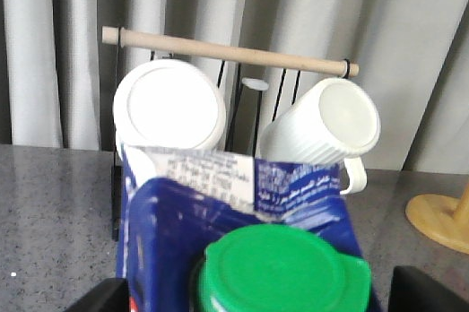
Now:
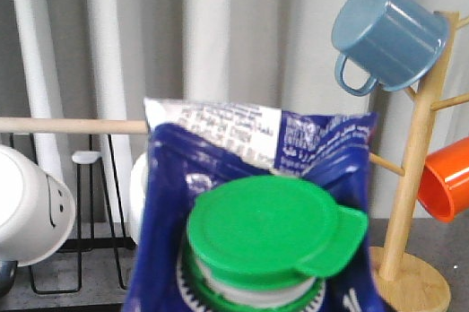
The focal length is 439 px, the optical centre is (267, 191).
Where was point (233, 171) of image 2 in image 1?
moved
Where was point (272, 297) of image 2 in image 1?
moved
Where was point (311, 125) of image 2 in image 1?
moved
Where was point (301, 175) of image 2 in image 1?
moved
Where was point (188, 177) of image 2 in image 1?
moved
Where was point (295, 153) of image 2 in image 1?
moved
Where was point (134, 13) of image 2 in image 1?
out of view
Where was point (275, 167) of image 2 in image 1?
moved
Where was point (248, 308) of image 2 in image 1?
moved
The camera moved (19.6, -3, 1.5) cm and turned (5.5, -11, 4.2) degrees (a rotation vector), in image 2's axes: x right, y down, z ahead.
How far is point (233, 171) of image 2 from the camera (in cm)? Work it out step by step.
Same point in image 1: it moved, so can't triangulate
Depth ≈ 9.4 cm
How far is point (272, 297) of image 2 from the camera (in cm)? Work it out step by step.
Same point in image 1: it moved, so can't triangulate
Depth ≈ 7.7 cm
